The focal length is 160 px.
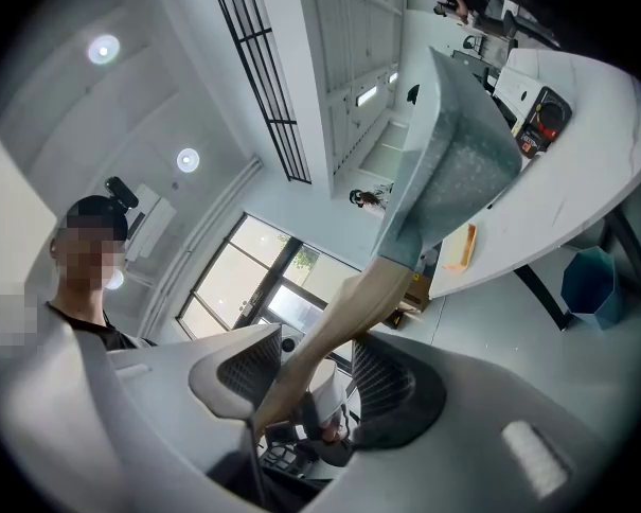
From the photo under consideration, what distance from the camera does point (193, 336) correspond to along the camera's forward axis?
3112 millimetres

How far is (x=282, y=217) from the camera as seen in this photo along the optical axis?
3538mm

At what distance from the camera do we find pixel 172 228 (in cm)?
302.0

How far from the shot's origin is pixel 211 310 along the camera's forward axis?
3.28m

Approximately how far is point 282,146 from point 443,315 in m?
3.83

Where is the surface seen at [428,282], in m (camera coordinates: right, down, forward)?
(1.486, 0.366, 1.963)

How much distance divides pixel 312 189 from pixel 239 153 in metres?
2.26

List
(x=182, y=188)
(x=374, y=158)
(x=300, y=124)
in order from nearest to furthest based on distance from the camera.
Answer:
(x=300, y=124) → (x=182, y=188) → (x=374, y=158)

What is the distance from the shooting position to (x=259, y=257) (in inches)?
139.36

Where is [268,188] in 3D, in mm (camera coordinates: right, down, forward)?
(-1353, -1782, 3846)

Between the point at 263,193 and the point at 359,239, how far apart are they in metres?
2.69

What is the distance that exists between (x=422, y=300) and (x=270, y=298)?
2751 millimetres

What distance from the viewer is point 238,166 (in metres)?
3.65

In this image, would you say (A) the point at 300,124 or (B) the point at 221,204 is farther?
(B) the point at 221,204

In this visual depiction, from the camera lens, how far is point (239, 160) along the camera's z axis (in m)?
3.59

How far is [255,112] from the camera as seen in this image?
7.567 feet

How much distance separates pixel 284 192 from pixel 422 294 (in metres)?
3.57

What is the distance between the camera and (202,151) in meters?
2.75

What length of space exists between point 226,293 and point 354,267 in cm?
296.1

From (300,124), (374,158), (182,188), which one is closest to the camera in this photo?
(300,124)

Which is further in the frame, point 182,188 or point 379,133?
point 379,133

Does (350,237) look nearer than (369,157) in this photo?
Yes

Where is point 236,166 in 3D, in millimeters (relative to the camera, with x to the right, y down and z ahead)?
(-2233, -2383, 3612)
